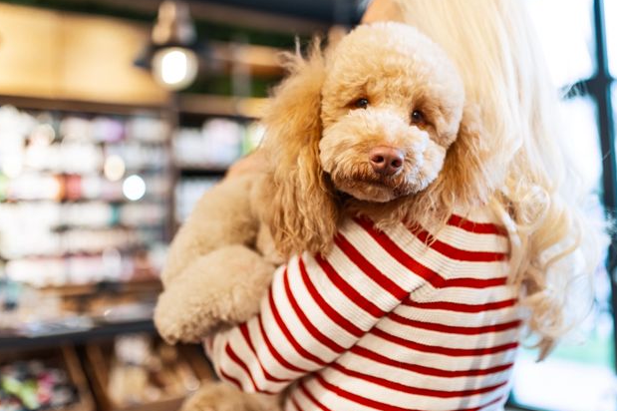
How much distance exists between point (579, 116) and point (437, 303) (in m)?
4.41

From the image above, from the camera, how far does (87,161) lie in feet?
16.1

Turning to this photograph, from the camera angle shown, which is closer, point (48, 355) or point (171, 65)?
point (48, 355)

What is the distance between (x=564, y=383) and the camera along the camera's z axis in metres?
5.37

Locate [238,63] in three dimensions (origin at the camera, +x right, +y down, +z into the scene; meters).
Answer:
(-0.68, -1.38, 5.68)

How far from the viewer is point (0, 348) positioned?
2.33 m

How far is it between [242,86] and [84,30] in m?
1.56

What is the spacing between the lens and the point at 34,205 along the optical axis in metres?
4.68

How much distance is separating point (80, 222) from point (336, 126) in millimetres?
4590

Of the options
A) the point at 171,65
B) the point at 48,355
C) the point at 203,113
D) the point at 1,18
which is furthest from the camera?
the point at 203,113

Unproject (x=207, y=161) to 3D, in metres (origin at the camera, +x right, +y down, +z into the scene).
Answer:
(-0.96, -0.42, 5.57)

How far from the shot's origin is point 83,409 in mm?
2406

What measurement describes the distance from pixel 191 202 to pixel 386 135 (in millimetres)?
4918

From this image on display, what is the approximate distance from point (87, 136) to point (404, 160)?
15.4ft

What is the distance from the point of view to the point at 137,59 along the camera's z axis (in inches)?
146

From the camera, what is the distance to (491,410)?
0.96m

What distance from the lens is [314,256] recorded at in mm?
819

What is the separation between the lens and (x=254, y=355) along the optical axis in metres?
0.88

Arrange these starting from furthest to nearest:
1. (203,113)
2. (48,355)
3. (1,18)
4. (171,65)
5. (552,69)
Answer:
1. (203,113)
2. (1,18)
3. (171,65)
4. (48,355)
5. (552,69)

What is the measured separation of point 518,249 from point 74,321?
96.8 inches

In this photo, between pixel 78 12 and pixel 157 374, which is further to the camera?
pixel 78 12

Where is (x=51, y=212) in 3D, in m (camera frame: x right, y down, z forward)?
(-2.08, 0.06, 4.74)

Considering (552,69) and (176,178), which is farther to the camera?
(176,178)
